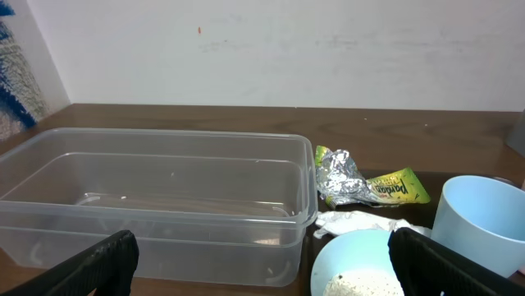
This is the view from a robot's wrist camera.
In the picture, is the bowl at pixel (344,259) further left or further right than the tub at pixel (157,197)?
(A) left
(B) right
B
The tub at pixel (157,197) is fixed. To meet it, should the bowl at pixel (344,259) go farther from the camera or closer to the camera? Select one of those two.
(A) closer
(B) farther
B
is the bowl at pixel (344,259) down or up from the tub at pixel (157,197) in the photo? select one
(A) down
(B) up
A
